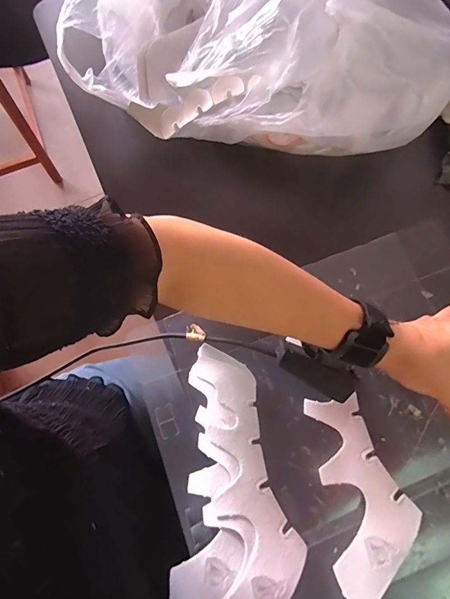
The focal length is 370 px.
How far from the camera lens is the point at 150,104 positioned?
16.01 inches

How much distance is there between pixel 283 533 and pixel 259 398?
4.27 inches

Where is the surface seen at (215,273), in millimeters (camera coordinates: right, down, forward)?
(-7, -19, 251)

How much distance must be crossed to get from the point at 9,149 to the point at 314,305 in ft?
5.685

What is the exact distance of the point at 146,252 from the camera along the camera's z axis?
213 millimetres

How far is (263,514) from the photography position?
0.343 meters

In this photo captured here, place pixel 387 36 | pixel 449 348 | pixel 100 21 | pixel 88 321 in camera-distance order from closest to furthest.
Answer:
pixel 88 321, pixel 449 348, pixel 387 36, pixel 100 21

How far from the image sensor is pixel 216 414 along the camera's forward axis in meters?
0.359

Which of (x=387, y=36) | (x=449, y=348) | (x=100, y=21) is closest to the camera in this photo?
(x=449, y=348)

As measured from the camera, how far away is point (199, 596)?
323mm

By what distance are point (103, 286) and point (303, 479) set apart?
269 mm

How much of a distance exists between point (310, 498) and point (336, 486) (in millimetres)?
26

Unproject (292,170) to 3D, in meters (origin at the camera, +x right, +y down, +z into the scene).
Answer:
(0.083, -0.166, 0.462)

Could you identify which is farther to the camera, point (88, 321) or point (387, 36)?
point (387, 36)

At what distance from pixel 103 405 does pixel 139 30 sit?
1.532ft

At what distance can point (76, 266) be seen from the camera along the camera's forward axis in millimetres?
186

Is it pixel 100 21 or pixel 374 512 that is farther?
pixel 100 21

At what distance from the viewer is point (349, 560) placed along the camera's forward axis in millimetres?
344

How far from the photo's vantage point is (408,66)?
0.352m

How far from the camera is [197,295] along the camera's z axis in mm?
259

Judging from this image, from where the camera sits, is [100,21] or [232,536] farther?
[100,21]

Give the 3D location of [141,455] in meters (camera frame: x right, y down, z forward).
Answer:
(-0.101, 0.182, 0.453)

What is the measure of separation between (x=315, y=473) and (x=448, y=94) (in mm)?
383
